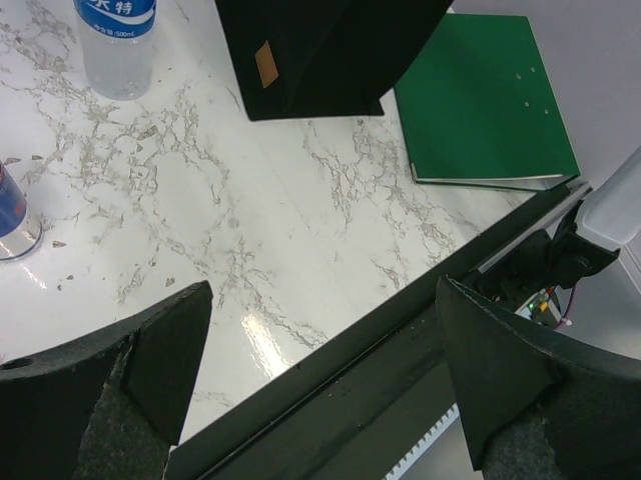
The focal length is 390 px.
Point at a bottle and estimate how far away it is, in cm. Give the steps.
Location: (114, 27)
Endpoints: (82, 50), (151, 50)
Size in pixels = 151 - 82 = 69 px
Actual size: about 6.2 cm
Distance from the camera = focal length * actual size / size in pixels = 390 * 6.2 / 69 = 35.0 cm
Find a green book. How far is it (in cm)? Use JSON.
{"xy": [482, 122], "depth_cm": 61.3}
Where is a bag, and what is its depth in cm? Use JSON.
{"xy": [310, 57], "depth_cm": 38.5}
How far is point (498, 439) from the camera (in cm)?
9.5
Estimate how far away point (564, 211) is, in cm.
69.7
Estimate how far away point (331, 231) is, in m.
0.488
